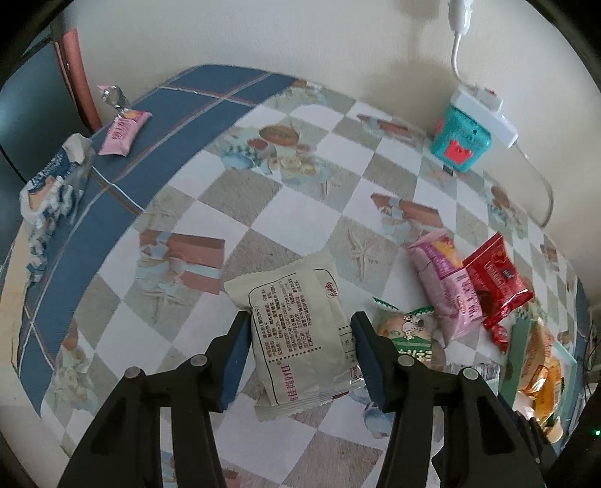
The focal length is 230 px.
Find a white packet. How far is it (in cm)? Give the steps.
Pixel: (303, 341)
Edge pixels: (252, 346), (348, 321)
Size in the image = √((348 − 252)² + (346 − 321)²) = 99 px
True size ≈ 4.9 cm
Distance = focal length × true size ÷ size in the image = 230 × 4.9 ÷ 99 = 11.4 cm
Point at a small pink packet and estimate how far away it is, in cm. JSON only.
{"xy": [443, 275], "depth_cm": 17.3}
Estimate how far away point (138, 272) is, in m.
0.176
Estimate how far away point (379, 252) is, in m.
0.213
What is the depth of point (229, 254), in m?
0.195
